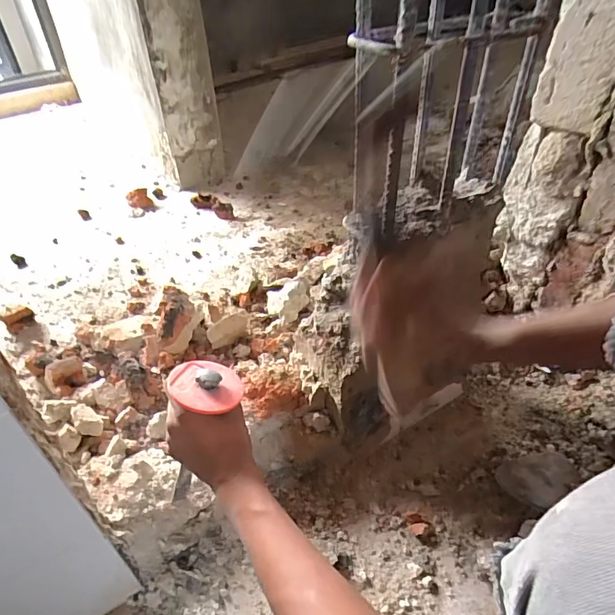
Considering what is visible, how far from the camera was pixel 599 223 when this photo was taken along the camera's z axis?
69.1 centimetres

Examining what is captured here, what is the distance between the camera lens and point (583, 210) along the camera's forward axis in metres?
0.71

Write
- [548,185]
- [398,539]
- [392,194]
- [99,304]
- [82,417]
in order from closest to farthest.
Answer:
[392,194] < [398,539] < [82,417] < [548,185] < [99,304]

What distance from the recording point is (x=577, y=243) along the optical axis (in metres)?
0.73

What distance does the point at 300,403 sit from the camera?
62.0cm

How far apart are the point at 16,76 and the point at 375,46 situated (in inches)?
84.94

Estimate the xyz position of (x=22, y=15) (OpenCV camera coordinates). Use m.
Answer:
(-1.281, -1.301, 2.099)

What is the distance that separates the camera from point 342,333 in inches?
22.17

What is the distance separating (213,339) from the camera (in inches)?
30.52

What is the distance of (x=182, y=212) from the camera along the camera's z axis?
4.033 feet

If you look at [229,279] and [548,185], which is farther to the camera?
[229,279]

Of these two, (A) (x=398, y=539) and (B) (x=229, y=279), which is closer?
(A) (x=398, y=539)

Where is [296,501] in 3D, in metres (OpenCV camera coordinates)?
(-0.016, 0.262, 0.595)

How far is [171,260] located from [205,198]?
0.27 m

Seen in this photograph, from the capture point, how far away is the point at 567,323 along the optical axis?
1.341ft

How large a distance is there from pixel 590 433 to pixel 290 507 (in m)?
0.43

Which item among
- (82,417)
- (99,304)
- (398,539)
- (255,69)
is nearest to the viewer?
(398,539)

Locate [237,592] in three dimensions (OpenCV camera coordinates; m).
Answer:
(-0.083, 0.336, 0.508)

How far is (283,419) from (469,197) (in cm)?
35.4

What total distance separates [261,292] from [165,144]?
2.063 ft

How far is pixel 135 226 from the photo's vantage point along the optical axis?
3.850ft

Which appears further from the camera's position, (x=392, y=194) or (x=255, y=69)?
(x=255, y=69)

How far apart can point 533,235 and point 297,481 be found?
54.2 centimetres
